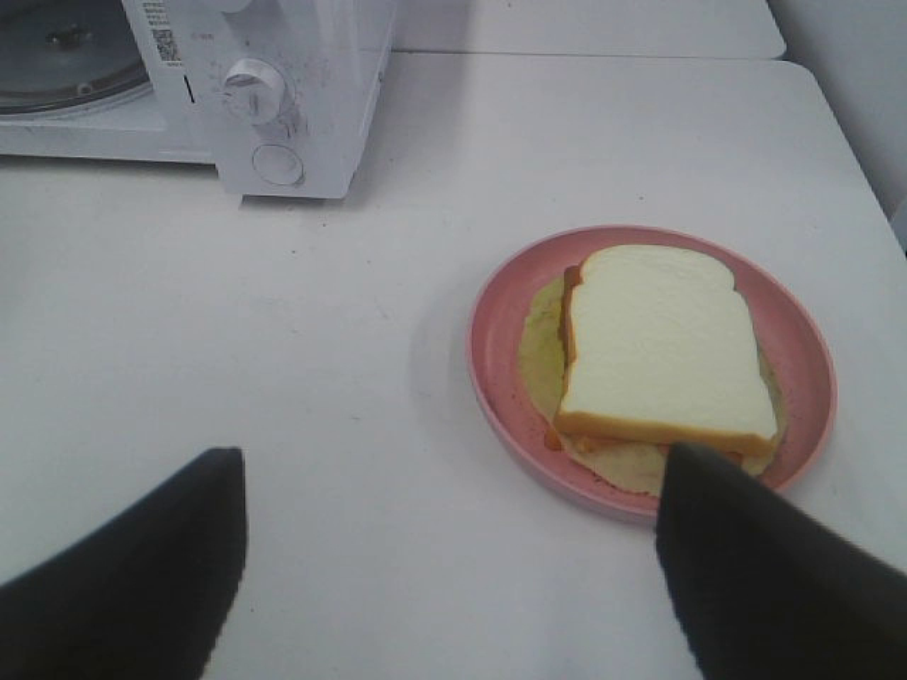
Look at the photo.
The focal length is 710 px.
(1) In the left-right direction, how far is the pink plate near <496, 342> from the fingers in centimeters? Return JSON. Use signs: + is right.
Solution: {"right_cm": 3.4}
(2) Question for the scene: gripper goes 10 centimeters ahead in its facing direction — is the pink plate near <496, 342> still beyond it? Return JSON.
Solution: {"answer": true}
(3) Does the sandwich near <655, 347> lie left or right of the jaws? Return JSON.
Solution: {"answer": "right"}
